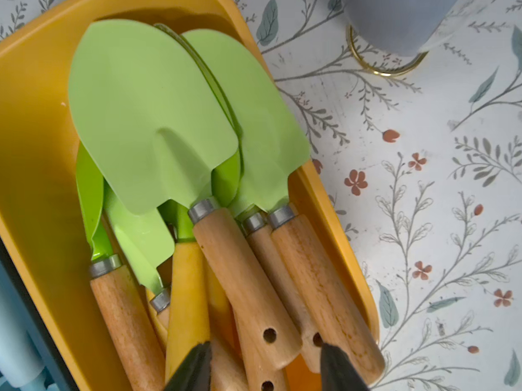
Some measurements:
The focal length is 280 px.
What forward advance puts the fingertips level with the green shovels at (152, 118)? Roughly is fine. Reply in plain English.

The green shovels at (152, 118) is 0.10 m ahead.

How much do the fingers need to go left or right to get in line with the green shovels at (152, 118)? Roughly is fine. Reply in plain English.

Probably 0.07 m left.

Estimate depth: the yellow box at (8, 127). Roughly is fine. Reply in plain English.

It's 0.17 m away.

How much higher or lower than the tool line is the green shovels at (152, 118), as seen by the wrist camera? Roughly is fine. Reply in plain English.

Should be 0.05 m up.

Alignment to the yellow box at (8, 127), two components please: lateral and vertical. Roughly is fine. Reply in plain English.

Jog 0.15 m left and 0.05 m up.

